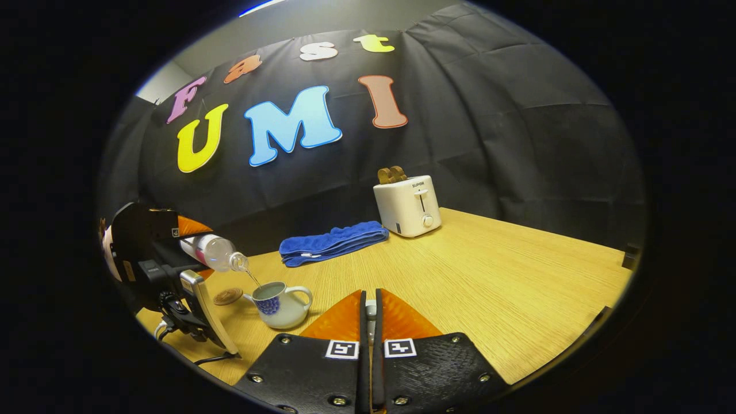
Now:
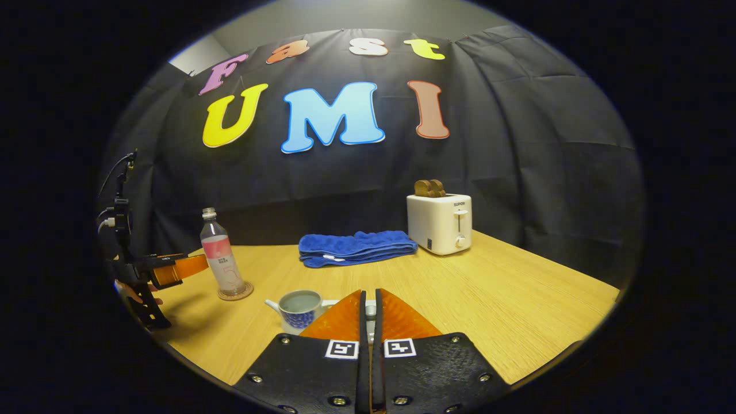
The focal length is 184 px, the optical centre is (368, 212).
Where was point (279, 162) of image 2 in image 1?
[249, 176]
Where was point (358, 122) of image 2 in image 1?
[315, 125]
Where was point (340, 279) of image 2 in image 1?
[317, 273]
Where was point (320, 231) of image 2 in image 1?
[298, 233]
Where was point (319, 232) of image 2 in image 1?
[298, 234]
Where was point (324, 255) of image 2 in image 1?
[302, 254]
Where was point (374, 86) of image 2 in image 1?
[325, 88]
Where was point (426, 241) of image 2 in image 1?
[395, 225]
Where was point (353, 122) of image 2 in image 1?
[311, 126]
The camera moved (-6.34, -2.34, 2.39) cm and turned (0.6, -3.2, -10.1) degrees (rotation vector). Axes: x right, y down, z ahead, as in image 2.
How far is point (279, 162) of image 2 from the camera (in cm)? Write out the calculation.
Match in image 1: (249, 176)
Lens distortion: too large to triangulate
Estimated depth: about 59.1 cm
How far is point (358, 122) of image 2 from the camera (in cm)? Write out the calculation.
Match in image 1: (315, 125)
Lens distortion: too large to triangulate
Estimated depth: about 60.2 cm
